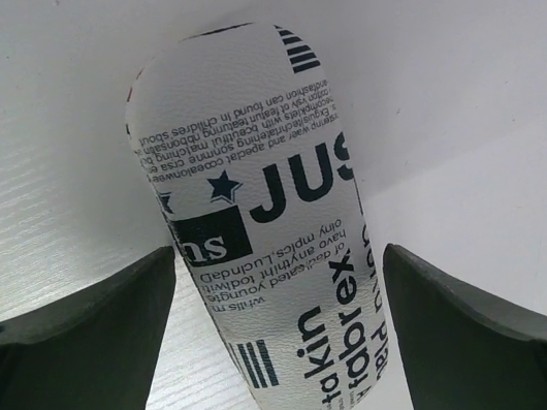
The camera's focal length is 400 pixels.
Point (438, 82) is at a depth of 15.8 cm.
Between point (173, 159) and point (104, 179), the one more in the foreground is point (173, 159).
The segment joining point (173, 159) and point (430, 151) has a length of 11.2 cm.
Weighing point (430, 151) against point (131, 345) for camera distance, the nearer is point (131, 345).
Point (338, 337) has a depth from the camera of 13.4 cm.
In camera coordinates, point (109, 199) has a depth of 13.7 cm.
